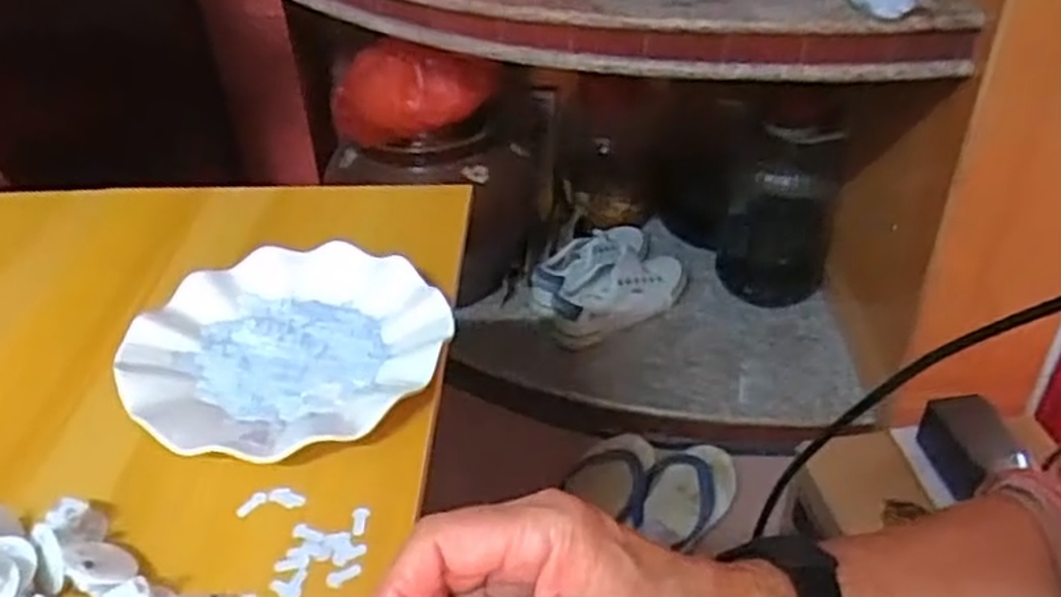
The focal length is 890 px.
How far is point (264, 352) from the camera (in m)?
0.52
